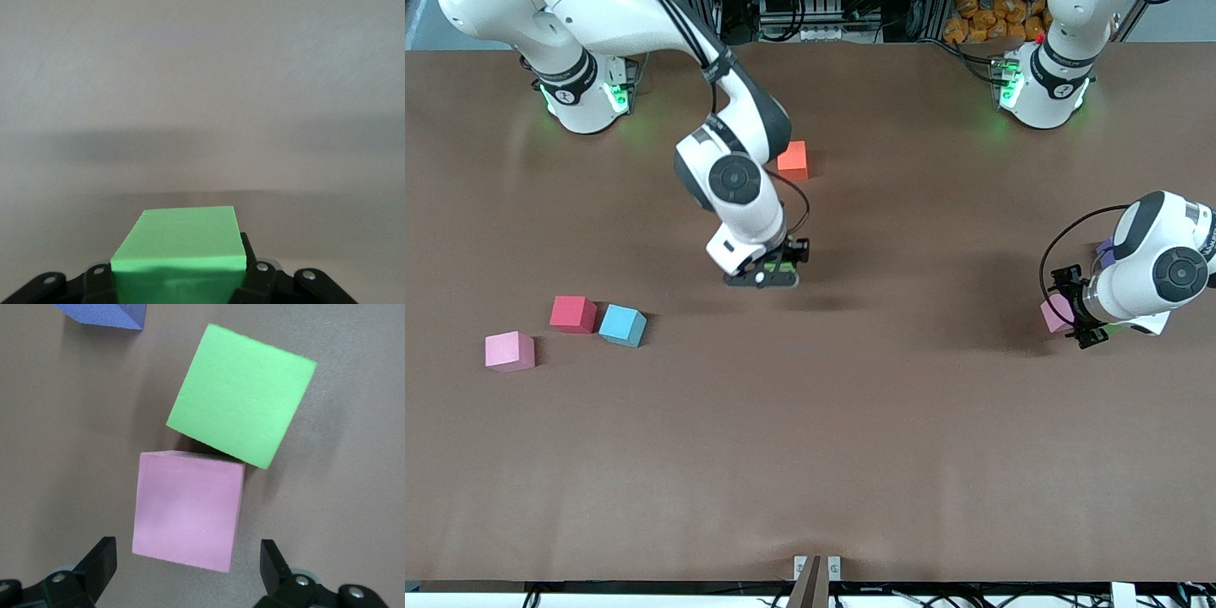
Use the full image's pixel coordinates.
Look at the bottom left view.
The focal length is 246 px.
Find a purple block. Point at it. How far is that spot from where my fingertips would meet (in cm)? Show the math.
Where the fingertips would meet: pixel (188, 551), depth ≈ 16.4 cm
Purple block: pixel (103, 314), depth ≈ 17.8 cm
Ahead = object depth - fingertip depth = 17.8 - 16.4 = 1.4 cm
Right of the fingertips ≈ -6.3 cm
Down from the fingertips ≈ -16.8 cm
Distance = sqrt(ahead^2 + right^2 + down^2) = sqrt(1.4^2 + (-6.3)^2 + (-16.8)^2) = 18.0 cm
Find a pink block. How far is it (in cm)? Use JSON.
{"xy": [188, 510], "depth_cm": 14.3}
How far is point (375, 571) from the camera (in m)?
0.180
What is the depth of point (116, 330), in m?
0.204
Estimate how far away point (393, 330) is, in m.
0.166
